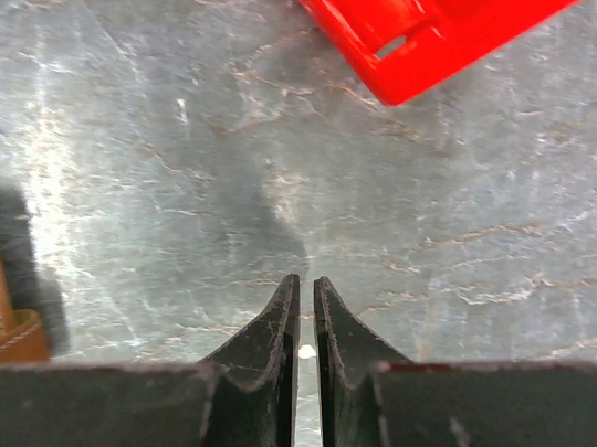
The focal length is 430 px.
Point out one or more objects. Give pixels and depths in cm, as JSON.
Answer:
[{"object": "red bin", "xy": [402, 16], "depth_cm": 11.5}]

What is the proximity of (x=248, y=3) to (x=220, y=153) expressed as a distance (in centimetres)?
4.9

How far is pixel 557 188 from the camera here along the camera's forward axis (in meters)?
0.185

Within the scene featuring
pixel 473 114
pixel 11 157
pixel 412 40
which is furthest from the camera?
pixel 473 114

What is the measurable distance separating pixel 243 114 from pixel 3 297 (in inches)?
3.71

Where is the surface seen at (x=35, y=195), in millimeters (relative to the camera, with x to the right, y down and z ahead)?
(-85, -9, 142)

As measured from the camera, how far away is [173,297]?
159 mm

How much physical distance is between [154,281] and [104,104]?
62mm

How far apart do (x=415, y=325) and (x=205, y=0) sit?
14.7 centimetres

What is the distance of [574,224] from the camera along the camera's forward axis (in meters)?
0.192

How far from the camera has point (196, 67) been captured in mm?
143

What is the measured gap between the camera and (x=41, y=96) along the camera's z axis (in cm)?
13.6

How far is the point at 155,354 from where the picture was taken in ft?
0.533

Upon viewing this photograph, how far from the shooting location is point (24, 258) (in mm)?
145

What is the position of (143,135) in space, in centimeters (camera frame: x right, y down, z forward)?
(-5.1, -2.9, 14.4)

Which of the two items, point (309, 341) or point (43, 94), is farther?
point (309, 341)

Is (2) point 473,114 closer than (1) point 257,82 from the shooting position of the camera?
No

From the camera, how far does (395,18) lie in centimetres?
11.6
